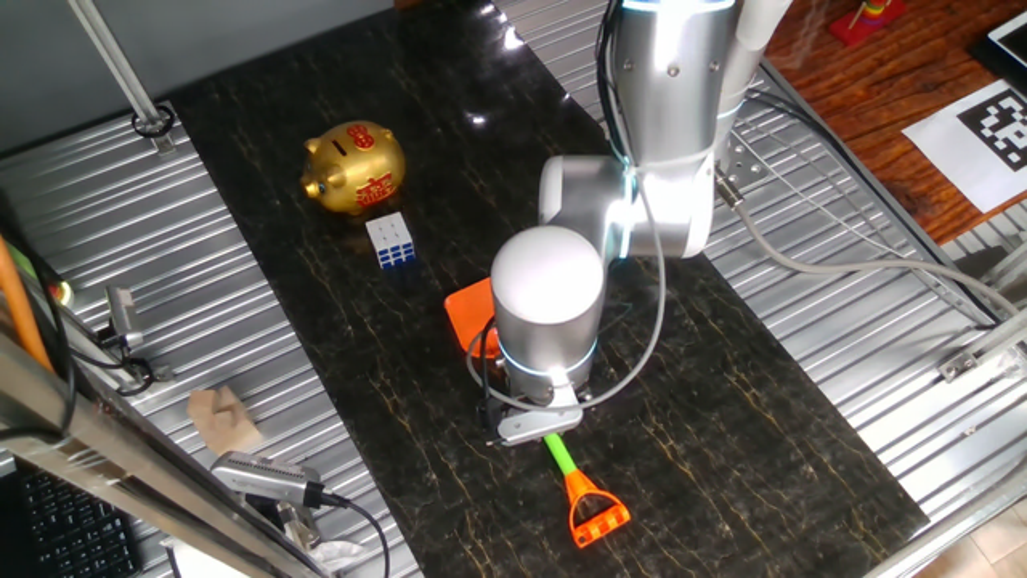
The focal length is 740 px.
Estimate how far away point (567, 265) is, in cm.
58.5
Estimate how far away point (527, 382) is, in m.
0.738
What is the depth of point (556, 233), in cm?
59.8
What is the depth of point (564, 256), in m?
0.588
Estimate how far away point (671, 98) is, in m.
0.629
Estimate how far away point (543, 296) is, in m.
0.580
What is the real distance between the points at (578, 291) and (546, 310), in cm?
3.0
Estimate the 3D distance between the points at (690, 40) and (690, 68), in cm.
2.2
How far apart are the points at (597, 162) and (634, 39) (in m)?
0.126
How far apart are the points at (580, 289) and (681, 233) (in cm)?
15.9
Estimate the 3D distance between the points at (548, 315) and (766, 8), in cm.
53.9
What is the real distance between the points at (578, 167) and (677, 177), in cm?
9.3
